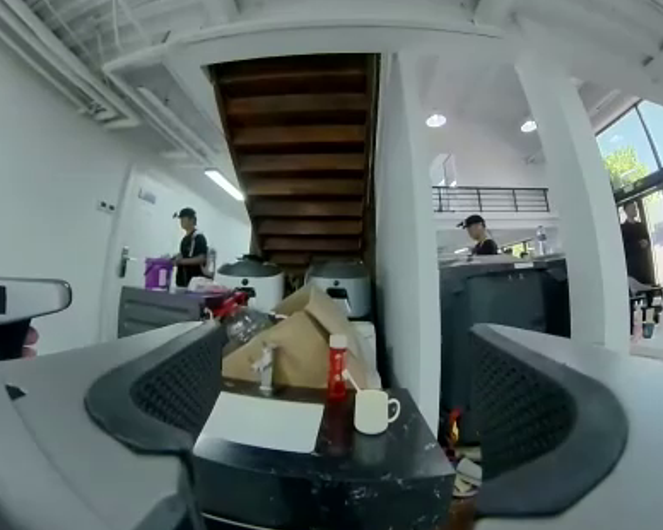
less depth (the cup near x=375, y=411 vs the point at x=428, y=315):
the cup near x=375, y=411
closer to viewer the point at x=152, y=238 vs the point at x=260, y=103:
the point at x=260, y=103
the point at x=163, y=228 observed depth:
2.94 m
